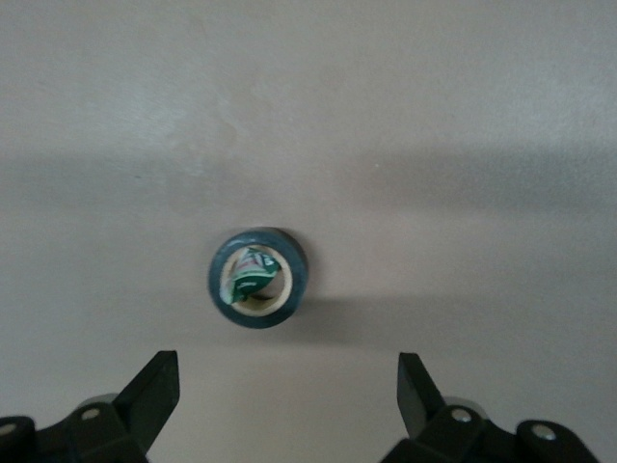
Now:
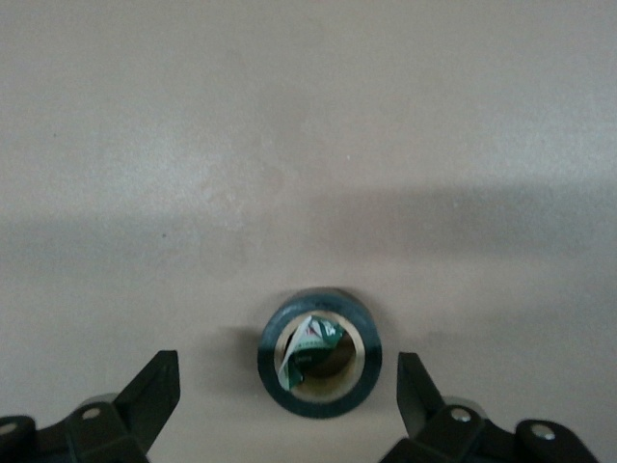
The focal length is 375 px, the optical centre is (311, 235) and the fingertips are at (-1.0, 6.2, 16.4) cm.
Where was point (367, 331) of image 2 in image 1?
[296, 263]
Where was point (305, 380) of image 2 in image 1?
[246, 299]
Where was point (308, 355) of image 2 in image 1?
[252, 281]
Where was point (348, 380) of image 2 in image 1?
[278, 300]
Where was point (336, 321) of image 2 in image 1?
[270, 254]
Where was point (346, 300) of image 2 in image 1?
[281, 238]
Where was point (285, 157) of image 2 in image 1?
[238, 116]
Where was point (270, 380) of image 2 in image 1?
[216, 296]
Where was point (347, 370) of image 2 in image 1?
[280, 294]
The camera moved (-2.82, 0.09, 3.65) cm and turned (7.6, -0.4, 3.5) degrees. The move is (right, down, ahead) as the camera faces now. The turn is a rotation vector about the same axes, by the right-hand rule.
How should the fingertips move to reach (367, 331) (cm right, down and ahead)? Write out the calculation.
Same point in image 1: (296, 263)
Lens distortion: small
With the camera's turn undone = (296, 263) rotated by (-7.6, 0.4, -3.5) degrees = (302, 315)
Shift in x = 302 - 367 = -65 px
Pixels from centre = 302 - 311 = -9 px
Depth = (focal length * move right - pixels from centre * move ahead) / shift = (375 * (-2.82) - (-9) * 3.65) / (-65) = (-1057.5 - (-32.85)) / (-65) = -1024.65 / (-65) = 15.8 cm
Right of the camera = (x - centre x) * depth / focal length = (367 - 311) * 15.8 / 375 = 2.4 cm
Down from the camera = (y - centre y) * depth / focal length = (331 - 235) * 15.8 / 375 = 4.0 cm
From the fingertips = (right, down, depth) - fingertips = (2.4, 4.0, 15.8) - (-1.0, 6.2, 16.4) = (3.4, -2.2, -0.6) cm
Would closing now pinch that exact spot? no
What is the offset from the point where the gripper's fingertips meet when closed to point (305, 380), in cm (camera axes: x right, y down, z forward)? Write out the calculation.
Same point in image 1: (246, 299)
Lens distortion: small
With the camera's turn undone = (246, 299) rotated by (-7.6, 0.4, -3.5) degrees = (252, 356)
Shift in x = 252 - 305 = -53 px
Pixels from centre = 252 - 311 = -59 px
Depth = (focal length * move right - pixels from centre * move ahead) / shift = (375 * (-2.82) - (-59) * 3.65) / (-53) = (-1057.5 - (-215.35)) / (-53) = -842.15 / (-53) = 15.9 cm
Right of the camera = (x - centre x) * depth / focal length = (305 - 311) * 15.9 / 375 = -0.3 cm
Down from the camera = (y - centre y) * depth / focal length = (380 - 235) * 15.9 / 375 = 6.1 cm
From the fingertips = (right, down, depth) - fingertips = (-0.3, 6.1, 15.9) - (-1.0, 6.2, 16.4) = (0.7, -0.1, -0.5) cm
Would closing now pinch that exact spot? yes
